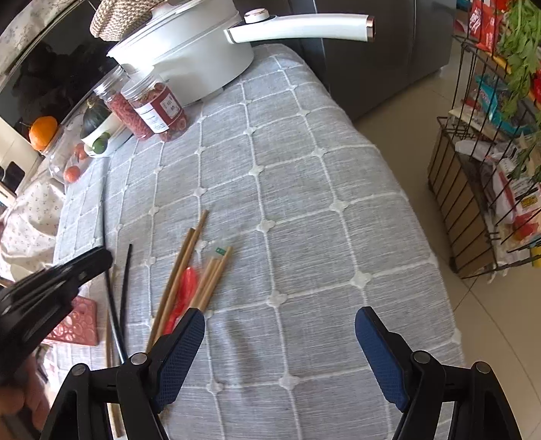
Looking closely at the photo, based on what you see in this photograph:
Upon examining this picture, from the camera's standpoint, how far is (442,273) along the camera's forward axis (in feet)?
1.33

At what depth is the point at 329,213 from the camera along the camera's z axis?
0.21m

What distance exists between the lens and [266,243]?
213mm

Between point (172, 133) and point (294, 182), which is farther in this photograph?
point (172, 133)

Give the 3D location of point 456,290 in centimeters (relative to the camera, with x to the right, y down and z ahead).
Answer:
(41.0, 14.1, 38.1)

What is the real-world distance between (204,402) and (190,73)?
0.42 meters

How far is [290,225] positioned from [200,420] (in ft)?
0.68

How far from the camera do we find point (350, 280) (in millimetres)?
176

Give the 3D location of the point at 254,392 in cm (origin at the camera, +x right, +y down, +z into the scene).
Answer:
(-1.5, 13.9, 15.5)

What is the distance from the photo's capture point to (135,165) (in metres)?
0.34

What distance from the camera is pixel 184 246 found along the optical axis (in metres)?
0.24

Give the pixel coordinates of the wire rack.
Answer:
(508, 193)

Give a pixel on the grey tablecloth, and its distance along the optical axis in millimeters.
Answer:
(298, 193), 226 millimeters

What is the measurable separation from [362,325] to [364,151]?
190mm

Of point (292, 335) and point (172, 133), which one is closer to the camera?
point (292, 335)

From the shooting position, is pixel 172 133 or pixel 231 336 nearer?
pixel 231 336

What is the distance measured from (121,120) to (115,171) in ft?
0.31

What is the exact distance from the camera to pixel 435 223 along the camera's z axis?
45.0 centimetres

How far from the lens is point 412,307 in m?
0.15
